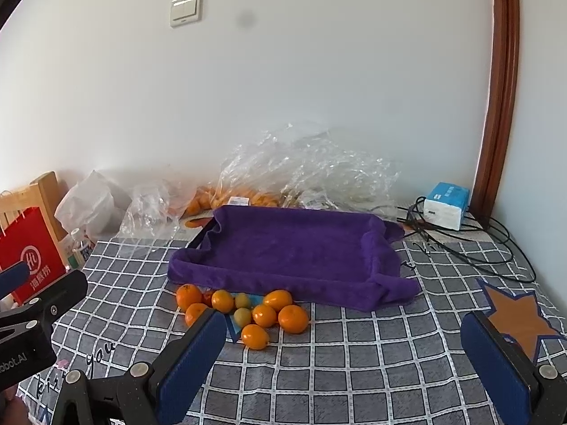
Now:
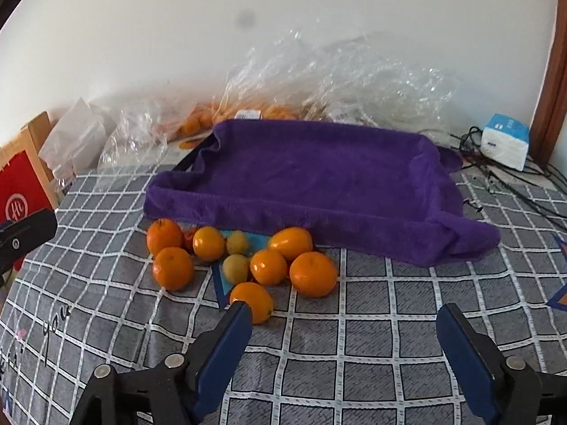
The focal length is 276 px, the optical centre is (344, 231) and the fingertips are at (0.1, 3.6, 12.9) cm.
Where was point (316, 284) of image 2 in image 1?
[295, 325]
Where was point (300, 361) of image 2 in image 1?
[287, 370]
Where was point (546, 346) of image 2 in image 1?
[457, 357]
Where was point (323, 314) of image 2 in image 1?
[300, 343]
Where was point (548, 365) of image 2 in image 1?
[459, 369]
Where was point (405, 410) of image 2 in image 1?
[353, 396]
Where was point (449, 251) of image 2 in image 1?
[383, 300]
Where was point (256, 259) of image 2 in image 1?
[256, 310]
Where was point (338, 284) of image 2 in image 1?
[310, 325]
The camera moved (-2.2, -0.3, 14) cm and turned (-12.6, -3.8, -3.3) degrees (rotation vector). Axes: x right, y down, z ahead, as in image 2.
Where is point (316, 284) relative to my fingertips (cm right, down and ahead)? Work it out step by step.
Match in image 1: (295, 325)
Lens distortion: too large to triangulate
Depth ≈ 22.2 cm
Right of the camera = (x - centre x) * depth / focal length = (316 - 344) * 22.2 / 276 = -2.3 cm
Down from the camera = (y - centre y) * depth / focal length = (284 - 231) * 22.2 / 276 = 4.3 cm
From the fingertips = (right, down, depth) - fingertips = (-2.3, 4.3, 22.2) - (0.1, 3.6, 12.9) = (-2.4, 0.7, 9.3) cm
Would the fingertips close on that exact spot? no
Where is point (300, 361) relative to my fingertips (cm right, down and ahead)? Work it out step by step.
Match in image 1: (287, 370)
Lens distortion: too large to triangulate
Depth ≈ 18.7 cm
Right of the camera ≈ -3.2 cm
Down from the camera ≈ 9.6 cm
From the fingertips = (right, down, depth) - fingertips = (-3.2, 9.6, 18.7) - (0.1, 3.6, 12.9) = (-3.3, 6.0, 5.8) cm
Would the fingertips close on that exact spot? no
